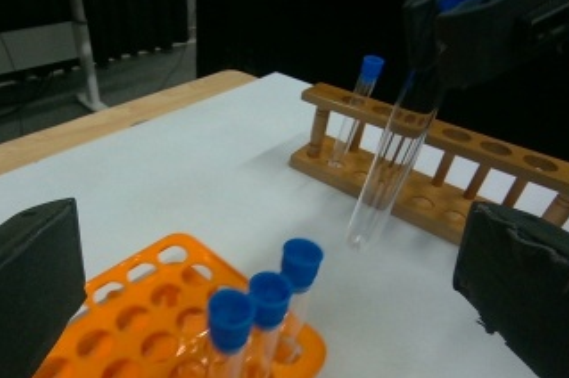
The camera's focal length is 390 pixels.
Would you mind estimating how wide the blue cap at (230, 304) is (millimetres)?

14 millimetres

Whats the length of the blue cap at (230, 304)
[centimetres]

2.2 centimetres

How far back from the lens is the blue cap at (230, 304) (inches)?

5.1 inches

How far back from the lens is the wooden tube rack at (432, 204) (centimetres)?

35.5 centimetres

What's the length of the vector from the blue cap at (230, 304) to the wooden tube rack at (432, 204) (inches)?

11.5 inches

